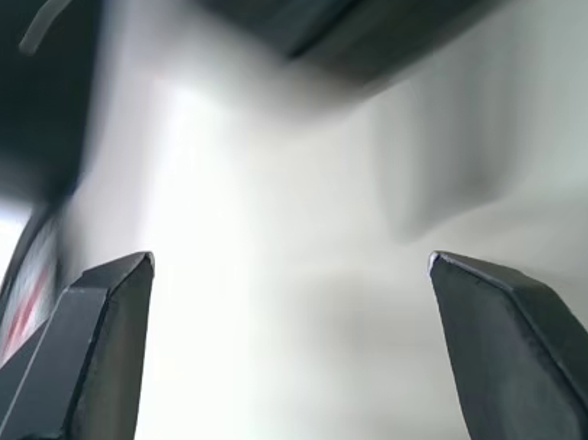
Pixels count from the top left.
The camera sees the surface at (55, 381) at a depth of 6.1 centimeters.
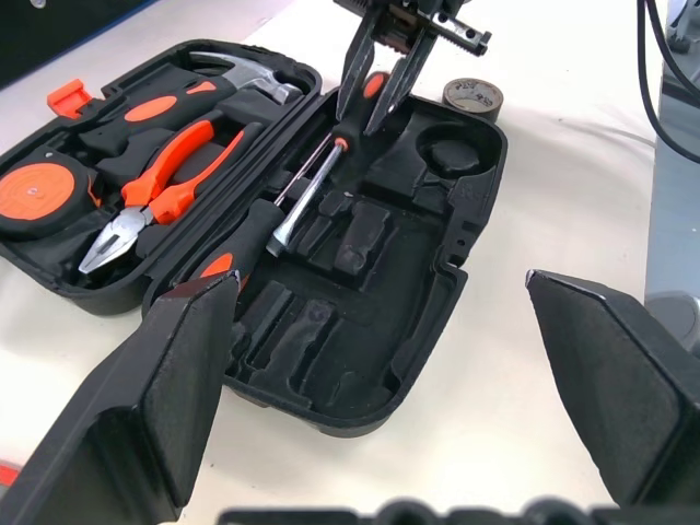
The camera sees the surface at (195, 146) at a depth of 29.3 centimeters.
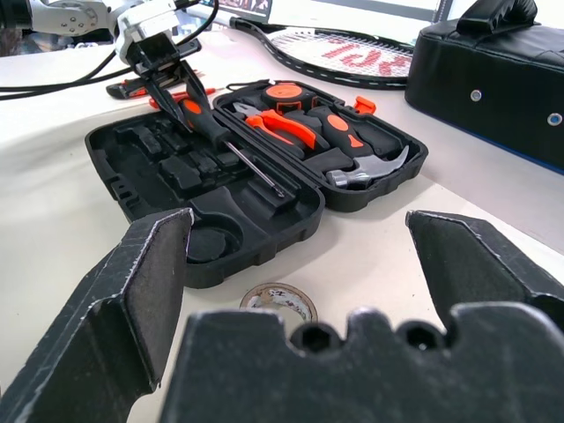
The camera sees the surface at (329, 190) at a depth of 29.9 centimeters.
